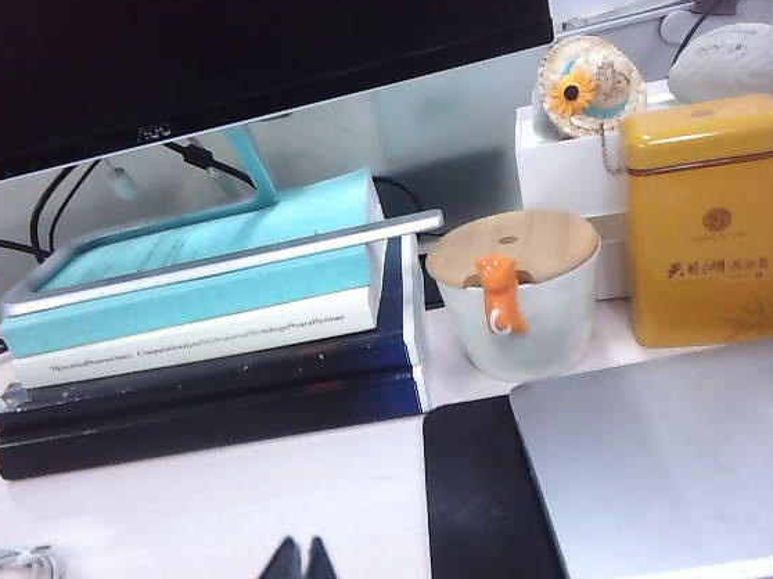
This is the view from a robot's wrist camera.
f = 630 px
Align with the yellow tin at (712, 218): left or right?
My answer: right.

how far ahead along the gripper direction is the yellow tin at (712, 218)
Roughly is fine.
26cm ahead.

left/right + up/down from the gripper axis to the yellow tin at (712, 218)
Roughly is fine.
Move the gripper 19cm right and 6cm down.

